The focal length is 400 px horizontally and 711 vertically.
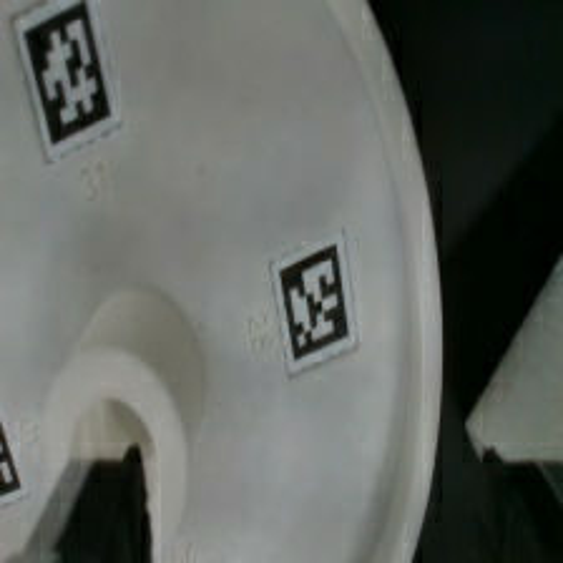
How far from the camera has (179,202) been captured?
134 mm

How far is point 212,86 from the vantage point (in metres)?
0.128

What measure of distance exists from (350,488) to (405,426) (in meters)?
0.027

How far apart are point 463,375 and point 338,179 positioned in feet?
0.220

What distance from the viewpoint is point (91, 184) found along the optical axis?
132mm

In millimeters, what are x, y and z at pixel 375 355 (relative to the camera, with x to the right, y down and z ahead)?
(33, 16, 147)

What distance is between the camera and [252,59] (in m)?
0.126

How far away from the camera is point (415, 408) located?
0.463ft

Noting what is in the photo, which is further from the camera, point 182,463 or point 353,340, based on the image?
point 353,340

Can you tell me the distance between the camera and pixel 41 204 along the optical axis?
0.133 metres

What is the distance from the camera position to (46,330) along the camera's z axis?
141mm

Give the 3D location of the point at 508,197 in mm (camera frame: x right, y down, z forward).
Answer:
(78, -16, 140)

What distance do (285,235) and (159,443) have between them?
5.6cm

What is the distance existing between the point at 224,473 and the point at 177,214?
61 mm

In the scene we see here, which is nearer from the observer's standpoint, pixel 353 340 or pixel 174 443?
pixel 174 443

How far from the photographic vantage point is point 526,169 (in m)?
0.138

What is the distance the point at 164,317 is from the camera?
0.134m

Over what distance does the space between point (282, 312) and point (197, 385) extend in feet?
0.109

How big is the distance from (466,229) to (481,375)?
0.113 feet

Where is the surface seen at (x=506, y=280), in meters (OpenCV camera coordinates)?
(0.081, 0.001, 0.146)

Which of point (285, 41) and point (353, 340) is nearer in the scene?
point (285, 41)
